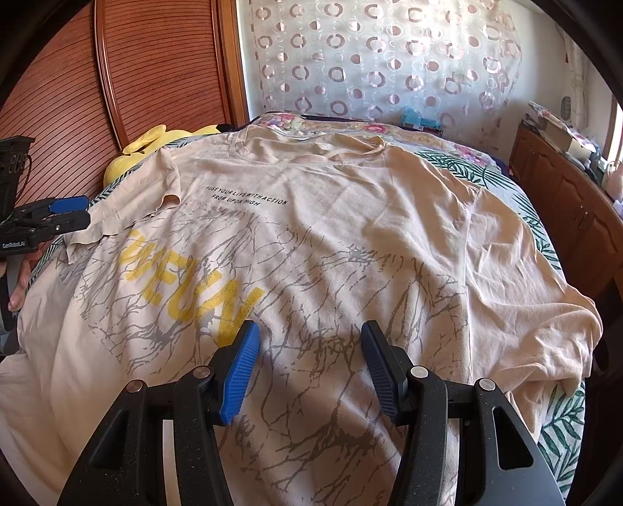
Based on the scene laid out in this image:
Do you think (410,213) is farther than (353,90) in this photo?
No

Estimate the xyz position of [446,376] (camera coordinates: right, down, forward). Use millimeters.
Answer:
(69, 57, 98)

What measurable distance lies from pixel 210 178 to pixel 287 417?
0.833ft

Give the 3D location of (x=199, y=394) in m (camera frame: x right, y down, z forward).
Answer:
(-0.036, 0.042, 0.064)

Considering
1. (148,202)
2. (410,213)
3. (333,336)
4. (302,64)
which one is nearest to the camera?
(333,336)

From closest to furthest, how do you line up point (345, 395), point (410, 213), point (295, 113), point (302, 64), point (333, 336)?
point (345, 395) → point (333, 336) → point (410, 213) → point (302, 64) → point (295, 113)

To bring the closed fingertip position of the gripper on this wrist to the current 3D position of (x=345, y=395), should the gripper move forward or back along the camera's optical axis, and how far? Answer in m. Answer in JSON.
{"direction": "back", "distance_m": 0.027}

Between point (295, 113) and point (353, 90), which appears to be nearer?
point (353, 90)

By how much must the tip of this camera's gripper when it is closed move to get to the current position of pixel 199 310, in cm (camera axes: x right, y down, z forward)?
(-6.9, -0.8, 0.8)

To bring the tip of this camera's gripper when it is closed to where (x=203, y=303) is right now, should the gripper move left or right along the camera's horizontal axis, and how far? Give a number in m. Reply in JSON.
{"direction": "left", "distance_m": 0.067}

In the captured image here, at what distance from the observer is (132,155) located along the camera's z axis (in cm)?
56.9

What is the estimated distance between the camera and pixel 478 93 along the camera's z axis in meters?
1.123

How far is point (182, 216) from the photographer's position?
0.670 ft

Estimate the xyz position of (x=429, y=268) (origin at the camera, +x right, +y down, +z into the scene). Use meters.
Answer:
(0.075, 0.002, 0.138)

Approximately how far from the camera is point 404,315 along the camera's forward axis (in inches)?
4.82

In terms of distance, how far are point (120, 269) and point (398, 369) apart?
0.697 feet

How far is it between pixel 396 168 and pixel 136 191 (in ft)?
1.078

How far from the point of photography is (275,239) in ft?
0.569

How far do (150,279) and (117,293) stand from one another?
3.3 cm

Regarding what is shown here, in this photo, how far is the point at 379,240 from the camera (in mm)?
164

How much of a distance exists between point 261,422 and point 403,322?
0.089 metres

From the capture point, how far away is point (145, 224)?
0.644ft

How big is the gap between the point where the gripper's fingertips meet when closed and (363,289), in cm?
3.9

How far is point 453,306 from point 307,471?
0.116 meters

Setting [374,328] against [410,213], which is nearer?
[374,328]

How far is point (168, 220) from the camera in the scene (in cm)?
20.1

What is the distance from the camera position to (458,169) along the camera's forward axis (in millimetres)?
263
